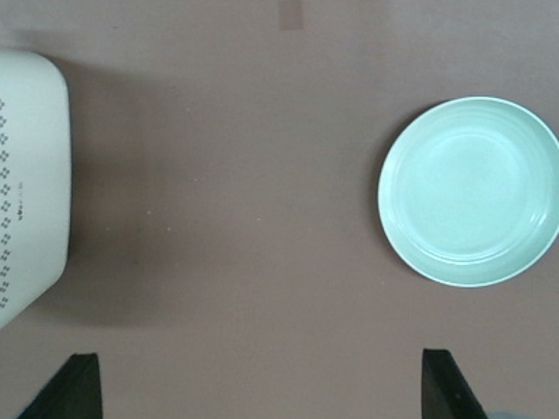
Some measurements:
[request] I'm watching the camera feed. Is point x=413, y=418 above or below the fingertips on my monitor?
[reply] Below
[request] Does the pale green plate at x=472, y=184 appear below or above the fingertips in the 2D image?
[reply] Above
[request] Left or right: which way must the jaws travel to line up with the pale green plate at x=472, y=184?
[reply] Right
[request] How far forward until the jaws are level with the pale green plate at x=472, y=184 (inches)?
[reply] About 16.0 inches
